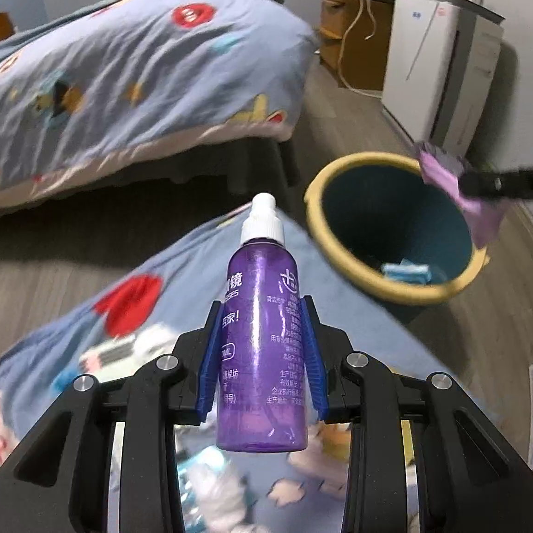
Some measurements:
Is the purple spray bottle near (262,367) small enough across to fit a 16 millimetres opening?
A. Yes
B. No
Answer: B. No
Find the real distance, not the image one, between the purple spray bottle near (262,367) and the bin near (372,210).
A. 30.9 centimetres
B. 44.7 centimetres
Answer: B. 44.7 centimetres
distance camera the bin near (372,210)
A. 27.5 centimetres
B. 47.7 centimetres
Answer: B. 47.7 centimetres
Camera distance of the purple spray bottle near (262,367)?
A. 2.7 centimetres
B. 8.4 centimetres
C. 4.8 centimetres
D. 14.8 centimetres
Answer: B. 8.4 centimetres
